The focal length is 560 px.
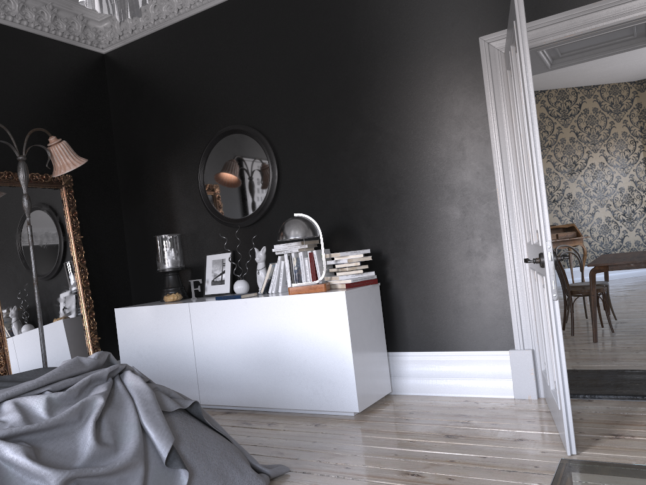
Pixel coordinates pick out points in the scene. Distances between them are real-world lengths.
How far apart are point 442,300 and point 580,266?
3.41 meters

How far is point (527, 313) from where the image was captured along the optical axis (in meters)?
3.86

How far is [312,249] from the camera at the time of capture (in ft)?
14.8

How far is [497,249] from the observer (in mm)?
3942

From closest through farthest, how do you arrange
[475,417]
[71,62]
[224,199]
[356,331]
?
[475,417] < [356,331] < [224,199] < [71,62]

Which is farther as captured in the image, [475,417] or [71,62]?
[71,62]

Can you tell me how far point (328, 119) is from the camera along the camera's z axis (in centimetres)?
457

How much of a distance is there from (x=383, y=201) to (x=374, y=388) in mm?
1421

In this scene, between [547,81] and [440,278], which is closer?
[440,278]

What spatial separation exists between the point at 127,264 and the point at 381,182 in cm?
302

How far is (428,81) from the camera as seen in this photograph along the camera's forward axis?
4130 mm

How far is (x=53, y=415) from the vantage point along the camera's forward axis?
230 centimetres

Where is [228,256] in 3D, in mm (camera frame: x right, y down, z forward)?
(-870, 22, 5157)

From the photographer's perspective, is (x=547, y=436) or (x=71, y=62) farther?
(x=71, y=62)

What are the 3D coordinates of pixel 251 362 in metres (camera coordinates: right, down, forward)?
(-0.55, 0.84, 4.29)

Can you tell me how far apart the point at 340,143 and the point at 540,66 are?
5.27 ft

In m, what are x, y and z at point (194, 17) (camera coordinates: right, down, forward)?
(-1.20, -2.21, 5.25)

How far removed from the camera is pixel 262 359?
167 inches

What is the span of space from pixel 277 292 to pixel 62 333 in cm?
206

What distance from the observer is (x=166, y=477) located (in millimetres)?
2388

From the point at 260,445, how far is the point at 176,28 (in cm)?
397

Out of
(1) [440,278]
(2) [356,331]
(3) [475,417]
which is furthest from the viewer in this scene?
(1) [440,278]

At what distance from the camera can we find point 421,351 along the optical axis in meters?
4.28
